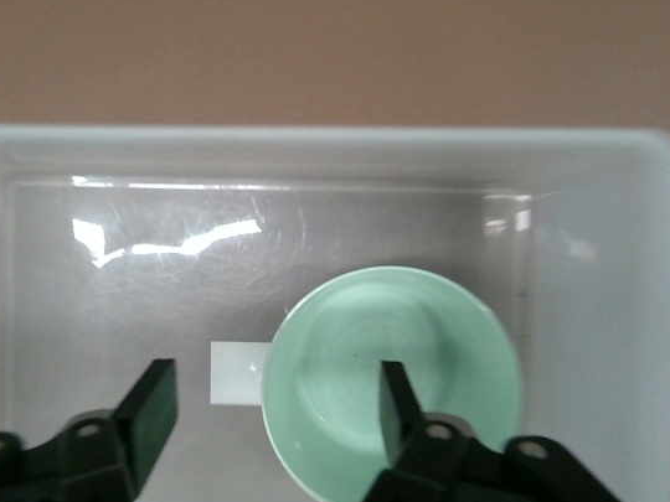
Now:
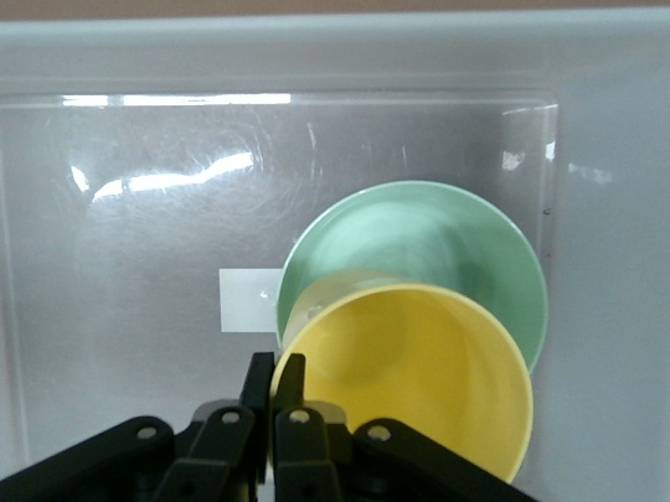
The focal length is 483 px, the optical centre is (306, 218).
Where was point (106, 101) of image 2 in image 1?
[114, 182]
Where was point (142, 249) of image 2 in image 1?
[138, 320]
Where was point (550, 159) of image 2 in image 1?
[523, 245]
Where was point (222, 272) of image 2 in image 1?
[214, 344]
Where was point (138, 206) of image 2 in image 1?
[137, 279]
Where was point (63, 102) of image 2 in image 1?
[75, 181]
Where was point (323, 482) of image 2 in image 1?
on the gripper
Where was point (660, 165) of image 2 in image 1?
[616, 260]
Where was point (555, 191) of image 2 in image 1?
[529, 275]
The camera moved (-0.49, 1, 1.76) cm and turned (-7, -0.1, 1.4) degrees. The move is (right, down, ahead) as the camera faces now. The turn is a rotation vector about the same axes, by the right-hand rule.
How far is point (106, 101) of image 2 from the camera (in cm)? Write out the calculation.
Match in image 1: (114, 182)
Lens distortion: small
Without the rotation = (114, 182) rotated by (7, 0.1, -1.4) degrees = (110, 127)
Disparity in y = 127 - 101 = 26 px
Pixels from centre = 127 - 218 = -91 px
Depth = (focal length * move down - pixels from centre * move ahead) / disparity = (483 * 1 - (-91) * 1.76) / 26 = (483 - (-160.16)) / 26 = 643.16 / 26 = 24.7 cm
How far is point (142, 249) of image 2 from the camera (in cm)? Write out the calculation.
Match in image 1: (138, 320)
Lens distortion: small
Without the rotation = (138, 320) rotated by (7, 0.1, -1.4) degrees = (144, 264)
Disparity in y = 264 - 249 = 15 px
Pixels from centre = 264 - 218 = 46 px
Depth = (focal length * move down - pixels from centre * move ahead) / disparity = (483 * 1 - 46 * 1.76) / 15 = (483 - 80.96) / 15 = 402.04 / 15 = 26.8 cm
